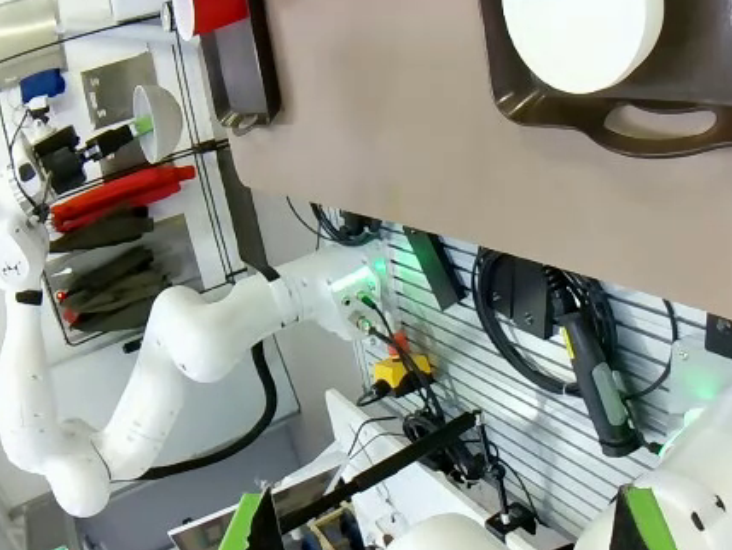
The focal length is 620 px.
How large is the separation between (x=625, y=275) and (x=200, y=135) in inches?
154.89

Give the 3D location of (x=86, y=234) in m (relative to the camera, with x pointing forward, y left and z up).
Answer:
(3.971, 1.925, 0.301)

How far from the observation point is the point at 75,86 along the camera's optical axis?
3365 mm

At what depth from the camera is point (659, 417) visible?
0.627 m

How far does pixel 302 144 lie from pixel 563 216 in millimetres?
498

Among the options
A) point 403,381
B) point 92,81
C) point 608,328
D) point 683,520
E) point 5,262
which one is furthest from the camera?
point 92,81

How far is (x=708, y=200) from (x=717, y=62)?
90 mm

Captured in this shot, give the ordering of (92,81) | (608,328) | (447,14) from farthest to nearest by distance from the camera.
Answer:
(92,81) > (608,328) > (447,14)

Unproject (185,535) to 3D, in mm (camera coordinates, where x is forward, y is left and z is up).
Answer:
(991, 328, -446)

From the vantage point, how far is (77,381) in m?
4.151

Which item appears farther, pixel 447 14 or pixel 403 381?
pixel 403 381

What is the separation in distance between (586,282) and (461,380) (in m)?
0.397

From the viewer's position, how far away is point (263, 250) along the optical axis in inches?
186.63

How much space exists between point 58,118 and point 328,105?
3.279 meters

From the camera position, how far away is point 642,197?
399 millimetres

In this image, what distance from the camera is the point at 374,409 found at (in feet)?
4.115

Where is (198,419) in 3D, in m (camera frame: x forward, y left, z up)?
(4.272, 1.220, -1.012)

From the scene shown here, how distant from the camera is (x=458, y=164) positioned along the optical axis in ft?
1.896

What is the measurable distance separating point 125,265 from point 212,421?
128.1cm

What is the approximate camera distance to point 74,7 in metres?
3.170

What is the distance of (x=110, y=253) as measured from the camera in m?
4.184

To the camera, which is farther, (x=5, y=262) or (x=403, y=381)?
(x=403, y=381)
